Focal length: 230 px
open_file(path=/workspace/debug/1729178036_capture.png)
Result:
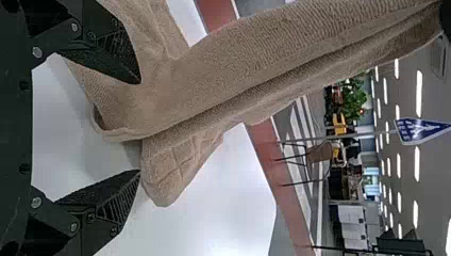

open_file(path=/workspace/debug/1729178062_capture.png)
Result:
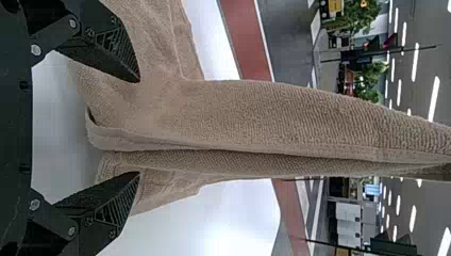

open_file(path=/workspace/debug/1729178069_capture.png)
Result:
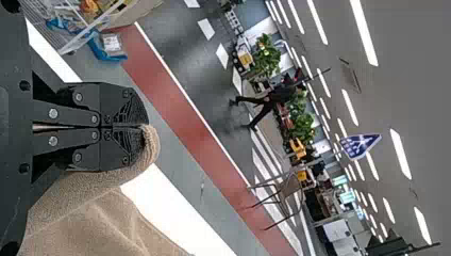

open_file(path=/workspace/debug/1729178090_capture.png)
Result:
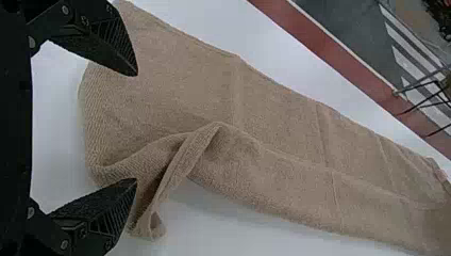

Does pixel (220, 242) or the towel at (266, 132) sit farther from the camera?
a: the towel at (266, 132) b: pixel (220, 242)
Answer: a
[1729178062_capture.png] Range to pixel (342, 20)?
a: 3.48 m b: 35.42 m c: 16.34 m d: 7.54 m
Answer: d
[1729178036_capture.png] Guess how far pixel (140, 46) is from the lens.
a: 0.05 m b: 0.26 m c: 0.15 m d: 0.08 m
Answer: b
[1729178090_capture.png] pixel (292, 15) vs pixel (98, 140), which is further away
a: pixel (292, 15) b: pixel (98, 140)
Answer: a
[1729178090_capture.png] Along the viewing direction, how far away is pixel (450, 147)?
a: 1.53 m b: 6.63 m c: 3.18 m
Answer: c
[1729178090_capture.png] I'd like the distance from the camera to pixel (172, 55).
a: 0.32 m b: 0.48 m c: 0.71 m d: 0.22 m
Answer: a
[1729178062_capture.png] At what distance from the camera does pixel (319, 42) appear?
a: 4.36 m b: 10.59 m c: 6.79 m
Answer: c
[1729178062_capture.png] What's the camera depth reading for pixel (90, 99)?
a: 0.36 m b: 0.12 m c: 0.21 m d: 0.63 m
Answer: c
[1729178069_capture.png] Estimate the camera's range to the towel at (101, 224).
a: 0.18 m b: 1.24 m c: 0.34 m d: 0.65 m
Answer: c
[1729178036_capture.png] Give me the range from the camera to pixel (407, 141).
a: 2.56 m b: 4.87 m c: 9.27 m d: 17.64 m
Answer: a
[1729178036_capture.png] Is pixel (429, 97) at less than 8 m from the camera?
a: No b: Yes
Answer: b
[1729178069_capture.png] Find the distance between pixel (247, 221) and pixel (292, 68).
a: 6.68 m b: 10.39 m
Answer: a
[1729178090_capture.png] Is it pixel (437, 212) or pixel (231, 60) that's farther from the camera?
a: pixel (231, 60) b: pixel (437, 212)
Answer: b
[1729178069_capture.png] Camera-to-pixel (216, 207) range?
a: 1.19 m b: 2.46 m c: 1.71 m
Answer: b
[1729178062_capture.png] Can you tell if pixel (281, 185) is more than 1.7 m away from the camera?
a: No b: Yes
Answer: b
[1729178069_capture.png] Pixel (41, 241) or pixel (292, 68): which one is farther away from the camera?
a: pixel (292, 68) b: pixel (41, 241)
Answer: a
